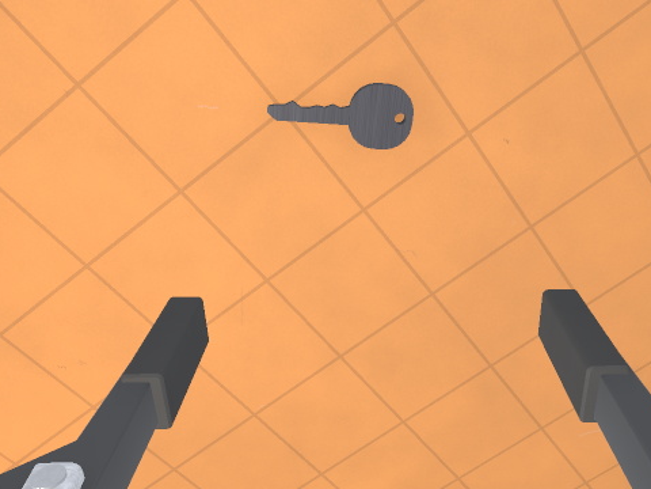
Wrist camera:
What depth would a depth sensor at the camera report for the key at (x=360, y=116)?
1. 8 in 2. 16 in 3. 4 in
1
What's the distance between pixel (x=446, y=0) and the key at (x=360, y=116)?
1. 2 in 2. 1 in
1
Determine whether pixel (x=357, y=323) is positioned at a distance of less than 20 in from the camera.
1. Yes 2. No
1
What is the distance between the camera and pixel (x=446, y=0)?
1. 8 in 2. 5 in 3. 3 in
1
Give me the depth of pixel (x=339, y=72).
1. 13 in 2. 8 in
2
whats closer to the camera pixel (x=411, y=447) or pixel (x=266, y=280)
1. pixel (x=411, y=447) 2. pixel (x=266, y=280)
2
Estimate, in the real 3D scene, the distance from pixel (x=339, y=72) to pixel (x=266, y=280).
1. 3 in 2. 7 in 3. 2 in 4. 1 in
1
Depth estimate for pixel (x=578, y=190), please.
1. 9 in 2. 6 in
1
